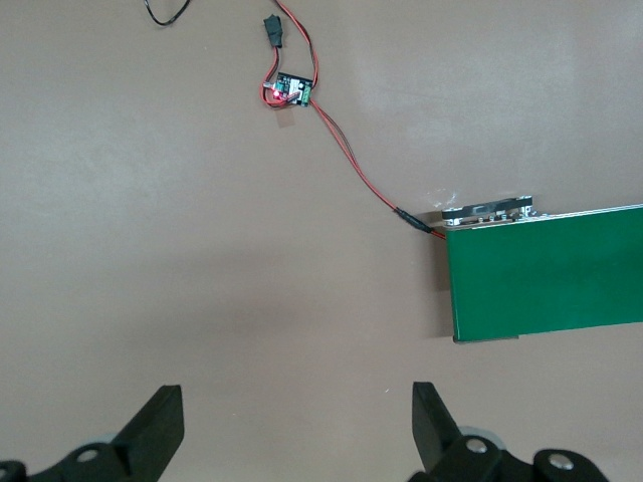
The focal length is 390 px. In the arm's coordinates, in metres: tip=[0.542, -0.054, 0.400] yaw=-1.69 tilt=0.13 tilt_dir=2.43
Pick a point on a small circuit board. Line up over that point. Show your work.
Small circuit board: at (291, 90)
Going straight down, the gripper lands at: (338, 233)
Gap right in the image ≈ -0.060 m
Gap up in the image ≈ 0.196 m
Image right, in the arm's axes = (cos(yaw), sin(yaw)) = (cos(-1.69), sin(-1.69)) = (-0.119, -0.993)
Image up, in the arm's axes = (-sin(yaw), cos(yaw)) = (0.993, -0.119)
Move = gap right × image right + gap up × image up = -0.060 × (-0.119, -0.993) + 0.196 × (0.993, -0.119) = (0.202, 0.036) m
Target = tip + move = (0.542, -0.054) + (0.202, 0.036) = (0.744, -0.018) m
Distance to move = √(0.202² + 0.036²) = 0.205 m
Already lined up (within 0.02 m)? 0.205 ≥ 0.02, so no
